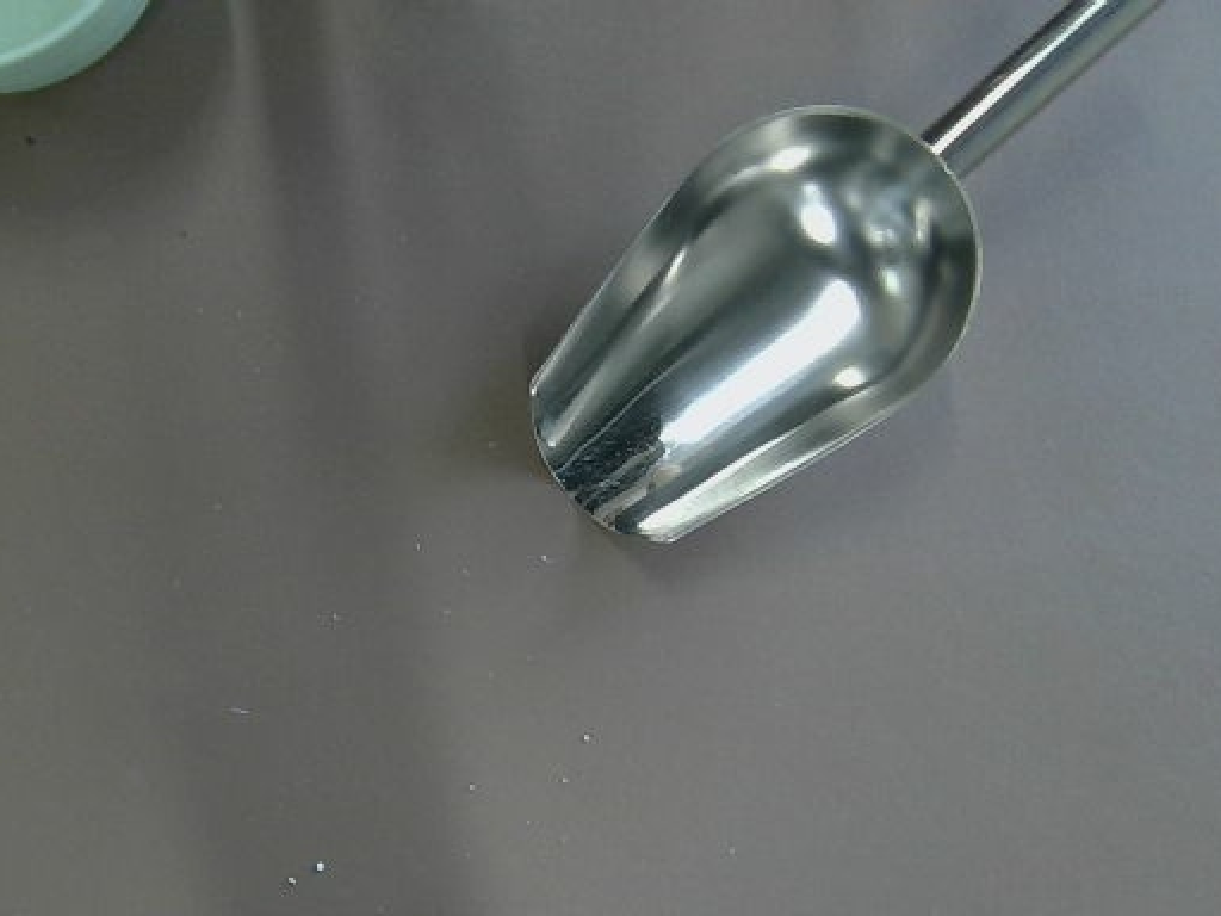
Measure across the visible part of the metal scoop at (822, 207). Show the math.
True span ≈ 9.1 cm
Edge pixels: (742, 127), (958, 343)
Span in pixels = sqrt((958 - 742)^2 + (343 - 127)^2) = 305 px
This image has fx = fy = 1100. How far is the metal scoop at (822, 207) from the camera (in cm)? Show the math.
Distance from the camera = focal length * true span / span in pixels = 1100 * 9.1 / 305 = 32.8 cm
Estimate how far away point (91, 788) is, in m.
0.39
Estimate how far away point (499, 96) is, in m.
0.38
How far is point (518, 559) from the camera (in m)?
0.38
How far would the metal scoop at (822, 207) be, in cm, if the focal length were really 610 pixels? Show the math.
Distance from the camera = focal length * true span / span in pixels = 610 * 9.1 / 305 = 18.2 cm
